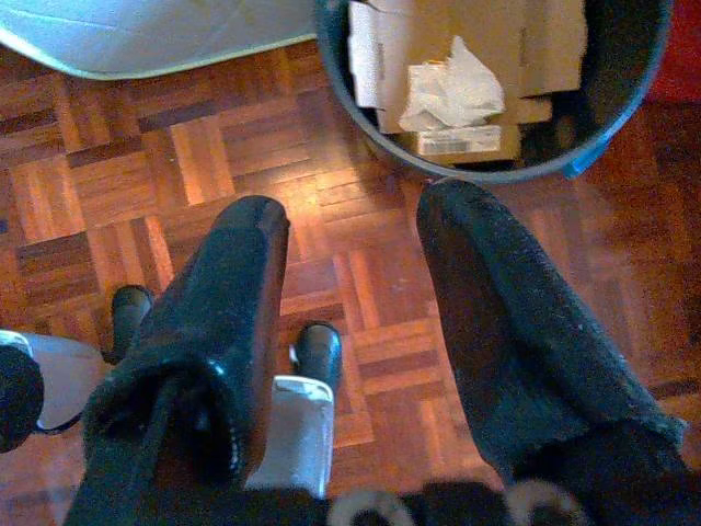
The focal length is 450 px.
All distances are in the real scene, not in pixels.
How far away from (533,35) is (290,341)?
0.53 m

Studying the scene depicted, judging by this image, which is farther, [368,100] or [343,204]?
[343,204]

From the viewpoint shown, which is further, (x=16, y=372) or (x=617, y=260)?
(x=617, y=260)

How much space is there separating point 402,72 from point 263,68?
0.849 ft

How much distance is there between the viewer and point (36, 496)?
736 mm

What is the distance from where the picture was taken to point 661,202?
0.66 metres

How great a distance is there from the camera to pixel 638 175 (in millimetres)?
658

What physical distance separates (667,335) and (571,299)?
2.531ft

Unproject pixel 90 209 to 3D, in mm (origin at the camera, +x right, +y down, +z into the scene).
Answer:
(-411, -82, 710)

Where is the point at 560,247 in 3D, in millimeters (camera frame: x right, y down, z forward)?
(329, -21, 671)

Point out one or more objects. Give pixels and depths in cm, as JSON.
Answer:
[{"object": "bin", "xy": [613, 122], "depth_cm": 37.1}]

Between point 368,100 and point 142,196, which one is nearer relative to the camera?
point 368,100

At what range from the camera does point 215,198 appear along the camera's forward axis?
69.7 cm

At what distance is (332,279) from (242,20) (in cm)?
38.7

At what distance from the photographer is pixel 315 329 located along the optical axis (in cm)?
68.2

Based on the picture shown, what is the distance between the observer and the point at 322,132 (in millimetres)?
679

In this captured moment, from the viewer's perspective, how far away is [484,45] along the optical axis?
506 millimetres

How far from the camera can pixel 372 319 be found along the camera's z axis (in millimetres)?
692
